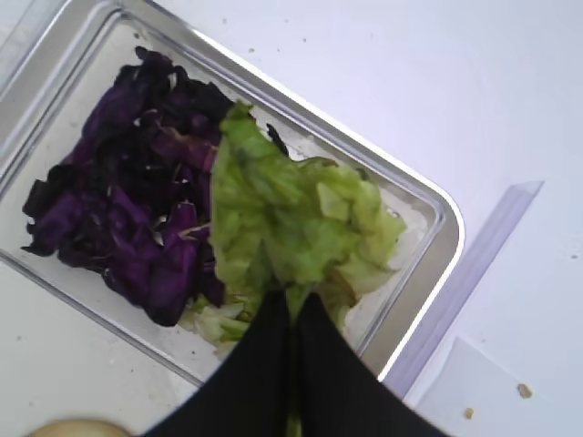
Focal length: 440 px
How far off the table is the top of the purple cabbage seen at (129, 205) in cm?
It reaches 2.9 cm.
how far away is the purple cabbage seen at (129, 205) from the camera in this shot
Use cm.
23.7 cm from the camera.
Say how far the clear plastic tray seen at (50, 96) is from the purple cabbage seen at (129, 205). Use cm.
roughly 8.9 cm
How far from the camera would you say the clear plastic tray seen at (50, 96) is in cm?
That's 26.3 cm.
